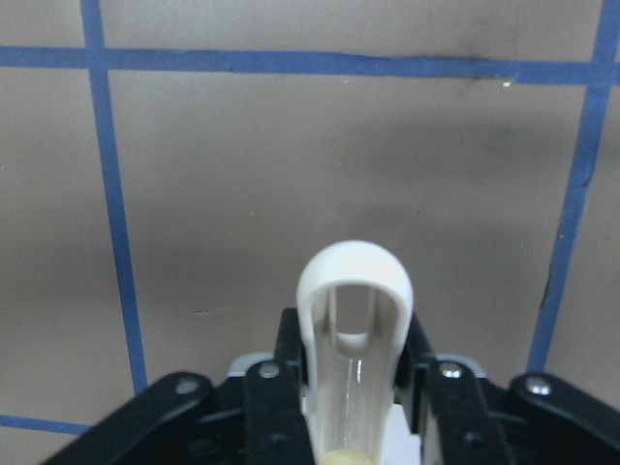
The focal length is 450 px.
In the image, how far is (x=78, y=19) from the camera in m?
0.226

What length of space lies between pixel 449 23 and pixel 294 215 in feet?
0.391

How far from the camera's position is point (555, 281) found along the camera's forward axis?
9.23 inches

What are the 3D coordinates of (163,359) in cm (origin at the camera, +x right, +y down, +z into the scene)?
(-9.4, 8.0, 27.8)

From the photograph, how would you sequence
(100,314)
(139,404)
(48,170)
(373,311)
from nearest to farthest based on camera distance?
(139,404), (373,311), (48,170), (100,314)

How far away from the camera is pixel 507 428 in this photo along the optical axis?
104 millimetres

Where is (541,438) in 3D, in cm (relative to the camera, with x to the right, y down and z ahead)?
(5.1, 4.6, 9.9)

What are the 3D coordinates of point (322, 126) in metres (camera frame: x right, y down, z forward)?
(0.004, -0.053, 0.226)

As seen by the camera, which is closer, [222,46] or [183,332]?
[222,46]

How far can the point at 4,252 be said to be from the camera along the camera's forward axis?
0.270 m

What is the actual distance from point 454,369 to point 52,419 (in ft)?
0.995

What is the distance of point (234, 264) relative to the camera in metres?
0.254

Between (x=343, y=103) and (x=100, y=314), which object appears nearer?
(x=343, y=103)

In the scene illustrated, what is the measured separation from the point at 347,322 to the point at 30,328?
20.1cm

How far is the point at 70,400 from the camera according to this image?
0.295 meters

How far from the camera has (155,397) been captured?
0.096m

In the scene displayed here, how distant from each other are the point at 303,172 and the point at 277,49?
61 millimetres

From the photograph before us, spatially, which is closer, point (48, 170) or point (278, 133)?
point (278, 133)

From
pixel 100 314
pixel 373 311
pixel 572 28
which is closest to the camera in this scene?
pixel 373 311

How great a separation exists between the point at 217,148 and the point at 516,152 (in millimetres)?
151

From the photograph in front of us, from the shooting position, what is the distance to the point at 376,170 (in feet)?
0.752

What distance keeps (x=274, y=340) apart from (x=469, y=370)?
17.2 centimetres

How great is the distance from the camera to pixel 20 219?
26.3cm
